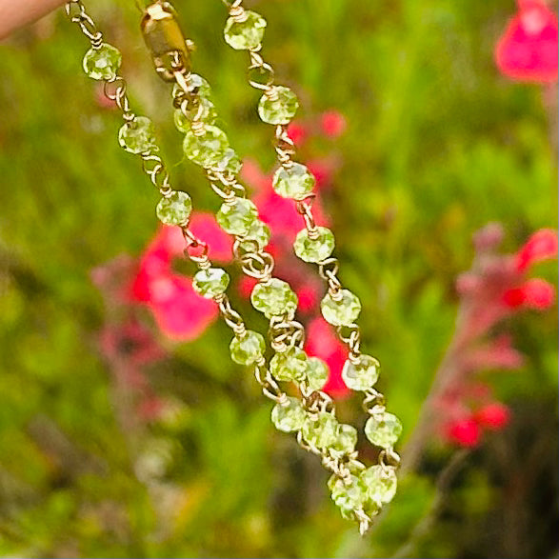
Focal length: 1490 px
camera range to the faceted bead at pixel (274, 298) = 13.1 centimeters
the pink flower at pixel (328, 354) z distance from camera = 18.1 centimeters
less depth (point (15, 423) vs point (288, 183)) = point (288, 183)
